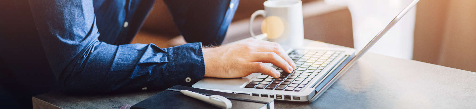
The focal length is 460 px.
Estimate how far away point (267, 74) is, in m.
0.802
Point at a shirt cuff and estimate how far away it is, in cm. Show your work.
Location: (185, 64)
Edge pixels: (177, 84), (193, 42)
Size in pixels = √((193 − 177)² + (84 − 42)²) = 45 px
True size ≈ 8.2 cm
Distance = focal length × true size ÷ size in pixels = 460 × 8.2 ÷ 45 = 83.8 cm
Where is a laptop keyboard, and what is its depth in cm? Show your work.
Location: (300, 74)
Edge pixels: (246, 87), (340, 51)
Size in pixels = √((340 − 246)² + (87 − 51)²) = 101 px
True size ≈ 17.7 cm
Distance = focal length × true size ÷ size in pixels = 460 × 17.7 ÷ 101 = 80.6 cm
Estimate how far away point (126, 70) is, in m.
0.825
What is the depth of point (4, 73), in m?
1.033
